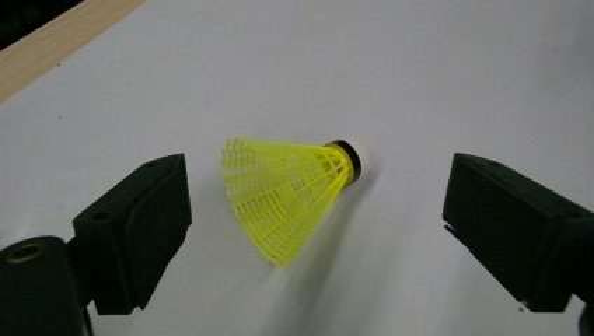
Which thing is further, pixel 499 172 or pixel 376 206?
pixel 376 206

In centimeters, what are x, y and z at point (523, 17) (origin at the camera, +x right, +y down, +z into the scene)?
(20.0, -13.3, 26.7)

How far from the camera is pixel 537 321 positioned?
0.474 ft

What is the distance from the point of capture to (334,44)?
0.818 feet

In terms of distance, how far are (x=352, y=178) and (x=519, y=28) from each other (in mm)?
224

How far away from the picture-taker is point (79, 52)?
0.809 feet

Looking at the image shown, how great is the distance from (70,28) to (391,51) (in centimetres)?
30.9

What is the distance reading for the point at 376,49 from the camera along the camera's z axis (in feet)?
0.806

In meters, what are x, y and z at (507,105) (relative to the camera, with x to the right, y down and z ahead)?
(0.150, -0.044, 0.215)

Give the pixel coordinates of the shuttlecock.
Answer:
[292, 195]

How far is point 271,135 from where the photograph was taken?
20.2 centimetres

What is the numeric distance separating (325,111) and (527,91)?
15.0 centimetres

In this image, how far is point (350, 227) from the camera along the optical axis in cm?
16.9

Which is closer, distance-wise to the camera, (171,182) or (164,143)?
(171,182)

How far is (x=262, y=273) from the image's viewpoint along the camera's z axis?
0.157 meters

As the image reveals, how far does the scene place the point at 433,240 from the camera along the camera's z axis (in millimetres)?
165

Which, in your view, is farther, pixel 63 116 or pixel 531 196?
pixel 63 116

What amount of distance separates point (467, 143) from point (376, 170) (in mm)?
66
